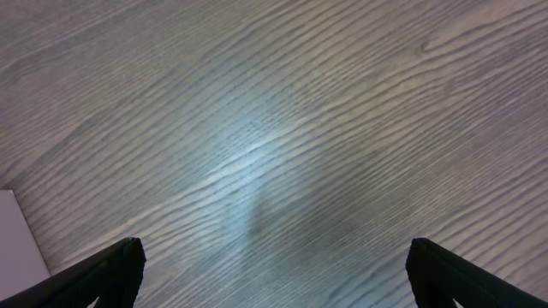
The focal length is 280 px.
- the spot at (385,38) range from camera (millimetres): 300
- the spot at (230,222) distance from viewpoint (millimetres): 284
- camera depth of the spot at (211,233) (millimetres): 283
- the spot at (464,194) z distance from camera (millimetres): 281
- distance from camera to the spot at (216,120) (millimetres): 296
